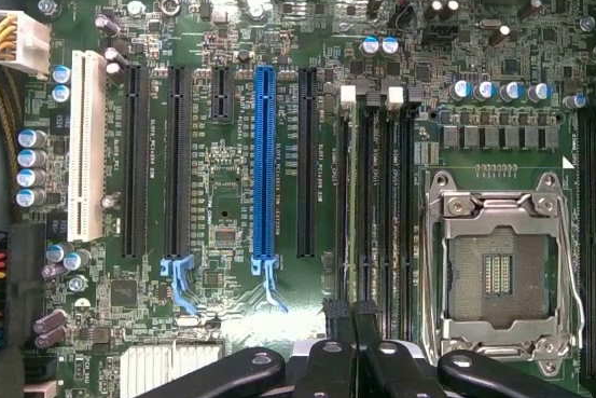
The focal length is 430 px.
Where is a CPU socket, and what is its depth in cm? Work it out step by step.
Position in the image: (499, 286)
Edges: (420, 271), (573, 274)
Apparent size = √((573 − 420)² + (274 − 271)²) = 153 px
Real size ≈ 8.0 cm
Depth = focal length × real size / apparent size = 430 × 8.0 / 153 = 22.5 cm
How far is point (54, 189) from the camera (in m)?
0.20
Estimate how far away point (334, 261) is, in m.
0.21
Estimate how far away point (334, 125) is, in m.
0.21
